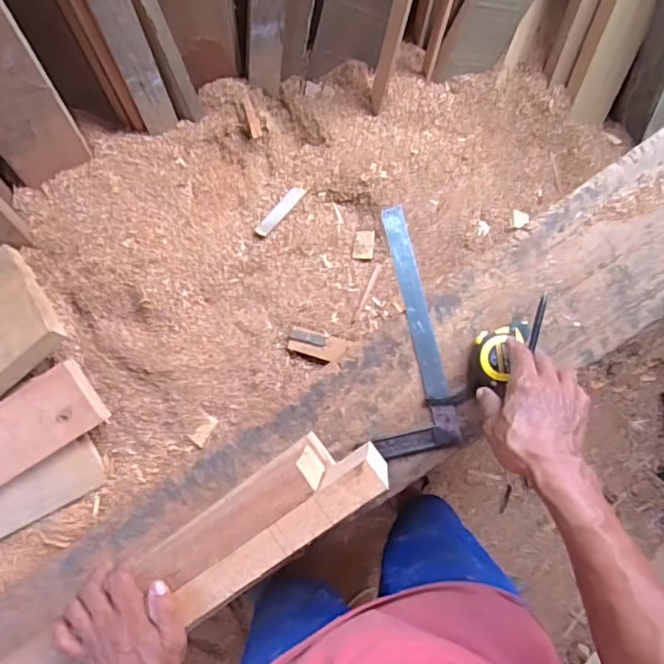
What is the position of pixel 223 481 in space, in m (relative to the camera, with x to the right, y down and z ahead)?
(-0.142, 0.196, 0.695)

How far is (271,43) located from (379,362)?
1.795 ft

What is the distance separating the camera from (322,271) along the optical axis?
2.947 feet

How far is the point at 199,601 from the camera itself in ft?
1.856

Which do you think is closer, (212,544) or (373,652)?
(373,652)

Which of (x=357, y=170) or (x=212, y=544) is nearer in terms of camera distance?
(x=212, y=544)

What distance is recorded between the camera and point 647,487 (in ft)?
3.990

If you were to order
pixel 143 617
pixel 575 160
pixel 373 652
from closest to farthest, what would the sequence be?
pixel 373 652 → pixel 143 617 → pixel 575 160

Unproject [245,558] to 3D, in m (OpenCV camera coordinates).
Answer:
(-0.092, 0.241, 0.567)

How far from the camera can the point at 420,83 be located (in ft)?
3.081

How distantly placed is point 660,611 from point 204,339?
677 mm

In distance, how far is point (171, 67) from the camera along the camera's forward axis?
79.1 centimetres

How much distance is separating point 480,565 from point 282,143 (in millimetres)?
745

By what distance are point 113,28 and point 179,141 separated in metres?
0.222

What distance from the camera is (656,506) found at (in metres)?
1.218

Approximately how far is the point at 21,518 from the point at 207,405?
35.0 centimetres

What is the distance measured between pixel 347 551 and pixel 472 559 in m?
0.639

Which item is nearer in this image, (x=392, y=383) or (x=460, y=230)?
(x=392, y=383)

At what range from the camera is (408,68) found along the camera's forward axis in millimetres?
951

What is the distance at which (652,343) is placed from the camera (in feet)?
3.862

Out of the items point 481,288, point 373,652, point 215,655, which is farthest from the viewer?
point 215,655

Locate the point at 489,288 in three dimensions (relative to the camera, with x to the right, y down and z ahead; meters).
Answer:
(0.196, -0.054, 0.663)

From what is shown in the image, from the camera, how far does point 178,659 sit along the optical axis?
541mm
